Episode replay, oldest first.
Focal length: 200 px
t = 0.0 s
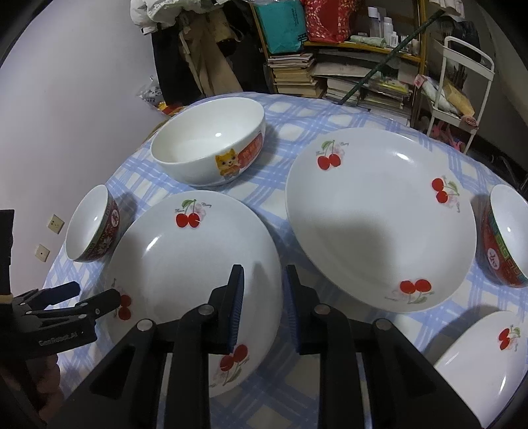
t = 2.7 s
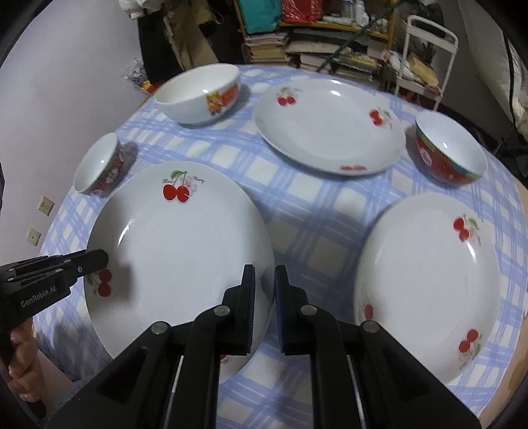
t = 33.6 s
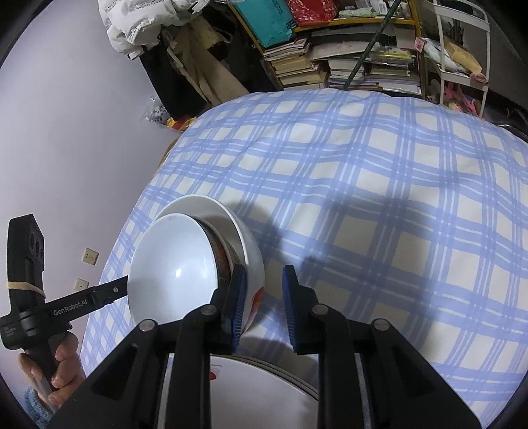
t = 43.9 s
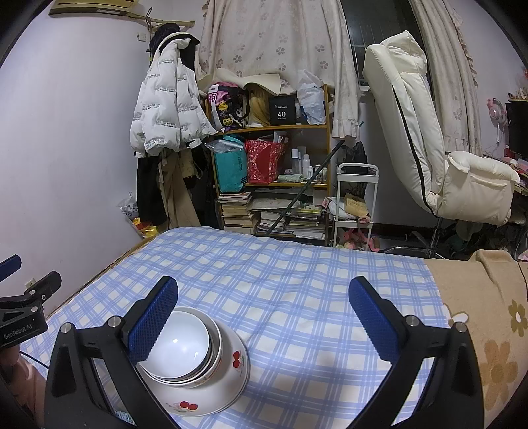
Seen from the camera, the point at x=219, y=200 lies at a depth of 124.1 centimetres.
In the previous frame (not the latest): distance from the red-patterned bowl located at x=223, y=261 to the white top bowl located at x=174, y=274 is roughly 7.9 centimetres
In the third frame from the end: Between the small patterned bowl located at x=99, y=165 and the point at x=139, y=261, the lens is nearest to the point at x=139, y=261.
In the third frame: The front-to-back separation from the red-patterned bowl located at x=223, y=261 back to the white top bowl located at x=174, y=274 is 4.5 centimetres.
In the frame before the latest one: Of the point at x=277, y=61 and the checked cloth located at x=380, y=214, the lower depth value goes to the checked cloth located at x=380, y=214.
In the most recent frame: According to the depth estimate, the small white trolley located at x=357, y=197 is 98.3 centimetres from the camera.
